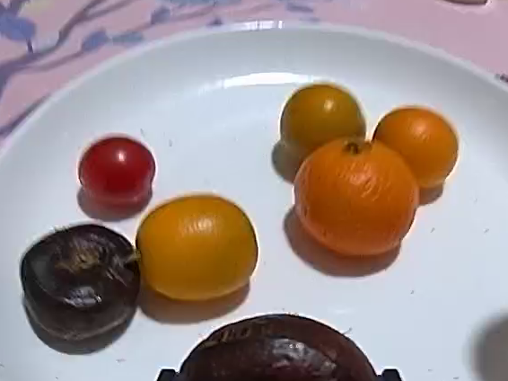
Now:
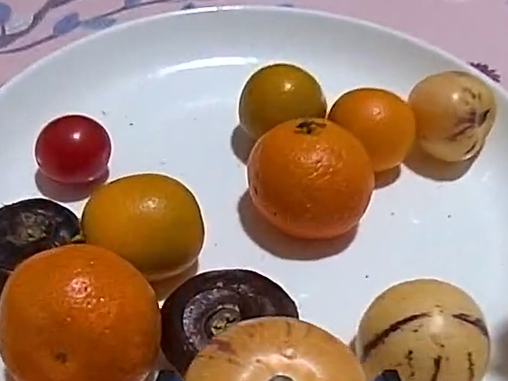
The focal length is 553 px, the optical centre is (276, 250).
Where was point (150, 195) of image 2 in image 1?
[203, 216]
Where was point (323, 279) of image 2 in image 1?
[372, 298]
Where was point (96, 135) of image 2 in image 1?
[140, 155]
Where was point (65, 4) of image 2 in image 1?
[90, 19]
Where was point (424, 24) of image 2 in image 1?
[448, 37]
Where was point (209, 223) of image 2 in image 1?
[262, 243]
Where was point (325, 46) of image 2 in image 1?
[359, 62]
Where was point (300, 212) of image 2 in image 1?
[349, 231]
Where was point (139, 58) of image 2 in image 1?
[175, 77]
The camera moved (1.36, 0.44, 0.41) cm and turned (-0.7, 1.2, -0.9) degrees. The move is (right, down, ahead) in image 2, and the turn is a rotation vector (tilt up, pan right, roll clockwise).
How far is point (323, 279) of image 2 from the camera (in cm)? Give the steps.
In image 1: (372, 298)
Lens distortion: small
With the camera's turn undone = (372, 298) rotated by (0.7, -1.2, 0.9) degrees = (359, 292)
Parallax in x = 359 - 323 = 36 px
Pixels from centre = 359 - 276 = 83 px
Depth = (focal length * move right - pixels from centre * move ahead) / parallax = (553 * 1.36 - 83 * 0.41) / 36 = (752.08 - 34.03) / 36 = 718.05 / 36 = 19.9 cm
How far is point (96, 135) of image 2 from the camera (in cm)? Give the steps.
In image 1: (140, 155)
Lens distortion: too large to triangulate
Estimated depth ≈ 20.5 cm
